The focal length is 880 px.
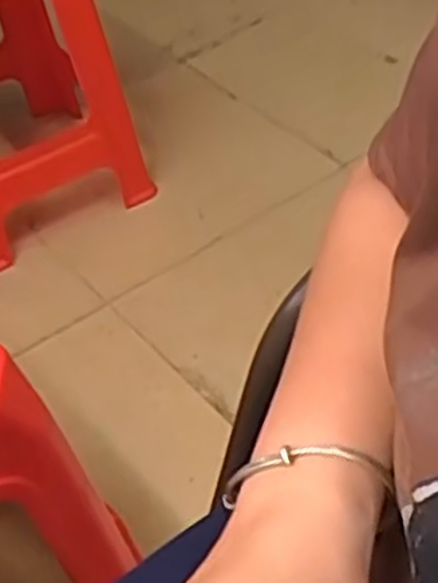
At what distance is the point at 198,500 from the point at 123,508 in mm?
95

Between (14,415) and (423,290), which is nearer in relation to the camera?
(423,290)

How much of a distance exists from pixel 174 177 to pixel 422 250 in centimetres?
123.0

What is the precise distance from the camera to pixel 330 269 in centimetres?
41.1

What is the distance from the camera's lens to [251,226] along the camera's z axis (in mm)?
1425

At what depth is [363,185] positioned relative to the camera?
0.426 metres

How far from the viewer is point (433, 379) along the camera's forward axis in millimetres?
265

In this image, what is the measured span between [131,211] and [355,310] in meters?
1.130

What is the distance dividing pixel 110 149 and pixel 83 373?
383 millimetres

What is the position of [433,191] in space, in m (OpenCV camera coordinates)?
(0.068, -0.031, 0.280)

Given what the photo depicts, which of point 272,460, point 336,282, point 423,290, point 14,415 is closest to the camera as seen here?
point 423,290

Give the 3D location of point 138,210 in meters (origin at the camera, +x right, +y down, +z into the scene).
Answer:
(-0.132, -0.132, 1.478)

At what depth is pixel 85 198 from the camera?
1.474 metres

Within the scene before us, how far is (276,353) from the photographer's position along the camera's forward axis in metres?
0.547

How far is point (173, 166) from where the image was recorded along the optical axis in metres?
1.529

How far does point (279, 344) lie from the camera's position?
21.41 inches

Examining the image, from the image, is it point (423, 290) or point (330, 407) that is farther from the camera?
point (330, 407)

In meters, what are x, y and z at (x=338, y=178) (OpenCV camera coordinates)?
(0.205, -0.193, 1.532)

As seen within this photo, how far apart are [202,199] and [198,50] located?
0.475 meters

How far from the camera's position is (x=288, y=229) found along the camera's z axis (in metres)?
1.412

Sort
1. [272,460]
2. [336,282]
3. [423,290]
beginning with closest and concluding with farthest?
[423,290]
[272,460]
[336,282]

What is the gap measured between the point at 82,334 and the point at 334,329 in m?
0.989
